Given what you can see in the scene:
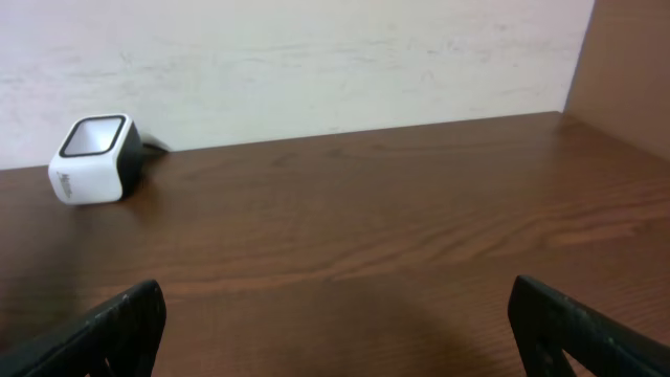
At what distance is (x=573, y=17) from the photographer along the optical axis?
56.2cm

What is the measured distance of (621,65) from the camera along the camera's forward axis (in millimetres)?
533

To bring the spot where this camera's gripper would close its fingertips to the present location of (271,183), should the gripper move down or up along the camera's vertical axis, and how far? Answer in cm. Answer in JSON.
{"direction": "up", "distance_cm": 3.9}

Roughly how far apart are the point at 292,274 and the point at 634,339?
286 mm

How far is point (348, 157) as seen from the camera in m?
0.535

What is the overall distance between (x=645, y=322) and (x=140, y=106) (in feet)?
2.153

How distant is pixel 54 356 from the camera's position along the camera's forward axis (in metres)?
0.059

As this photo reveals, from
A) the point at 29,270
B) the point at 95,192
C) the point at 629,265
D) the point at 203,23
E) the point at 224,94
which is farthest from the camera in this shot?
the point at 224,94

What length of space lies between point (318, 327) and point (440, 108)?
470mm

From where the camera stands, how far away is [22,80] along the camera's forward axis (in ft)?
1.632

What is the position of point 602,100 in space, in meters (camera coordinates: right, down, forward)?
(0.459, -0.148, 0.571)

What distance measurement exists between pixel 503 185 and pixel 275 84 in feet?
1.213

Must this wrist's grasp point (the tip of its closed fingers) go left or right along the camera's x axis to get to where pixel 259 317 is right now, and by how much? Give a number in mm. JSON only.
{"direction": "left", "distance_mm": 61}

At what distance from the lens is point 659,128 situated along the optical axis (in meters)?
0.490

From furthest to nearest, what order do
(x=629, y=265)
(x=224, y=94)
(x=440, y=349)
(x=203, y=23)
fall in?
(x=224, y=94)
(x=203, y=23)
(x=629, y=265)
(x=440, y=349)

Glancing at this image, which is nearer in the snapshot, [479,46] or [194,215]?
[194,215]

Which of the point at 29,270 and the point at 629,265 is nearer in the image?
the point at 629,265

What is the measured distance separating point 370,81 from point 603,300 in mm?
426

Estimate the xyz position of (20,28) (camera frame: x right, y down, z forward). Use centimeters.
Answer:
(-42.9, -21.8, 46.5)

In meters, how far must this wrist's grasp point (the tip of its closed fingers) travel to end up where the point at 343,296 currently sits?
0.214

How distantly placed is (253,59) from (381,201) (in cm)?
29.9

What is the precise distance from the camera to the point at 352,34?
1.720 feet

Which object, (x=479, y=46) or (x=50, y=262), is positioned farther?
(x=479, y=46)

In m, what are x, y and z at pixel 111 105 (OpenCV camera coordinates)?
(-0.347, -0.129, 0.531)

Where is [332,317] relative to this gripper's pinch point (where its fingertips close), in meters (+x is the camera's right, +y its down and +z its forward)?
(0.001, 0.074, 0.187)

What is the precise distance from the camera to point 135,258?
0.362 metres

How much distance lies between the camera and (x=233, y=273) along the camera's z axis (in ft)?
1.088
